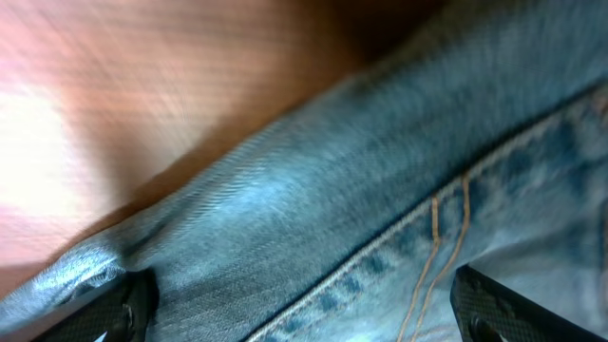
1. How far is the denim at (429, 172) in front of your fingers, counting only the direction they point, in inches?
0.5
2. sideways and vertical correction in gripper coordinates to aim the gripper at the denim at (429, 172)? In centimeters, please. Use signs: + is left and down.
(-3.9, -3.1)
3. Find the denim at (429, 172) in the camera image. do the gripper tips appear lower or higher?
lower
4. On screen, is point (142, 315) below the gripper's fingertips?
yes
